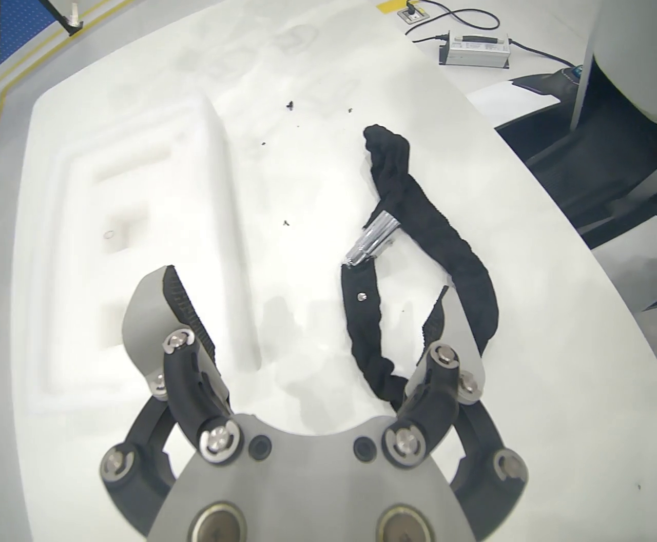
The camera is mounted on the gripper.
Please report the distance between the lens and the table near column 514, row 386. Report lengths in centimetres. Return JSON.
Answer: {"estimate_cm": 17.8}
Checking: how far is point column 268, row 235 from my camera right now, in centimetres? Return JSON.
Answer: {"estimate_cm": 24.5}
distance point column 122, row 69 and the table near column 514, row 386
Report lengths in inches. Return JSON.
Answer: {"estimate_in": 26.1}
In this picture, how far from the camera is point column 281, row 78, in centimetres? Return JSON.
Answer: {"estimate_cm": 31.5}
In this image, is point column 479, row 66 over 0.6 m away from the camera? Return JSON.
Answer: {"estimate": true}
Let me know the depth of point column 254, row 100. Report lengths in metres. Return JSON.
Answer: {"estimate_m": 0.308}
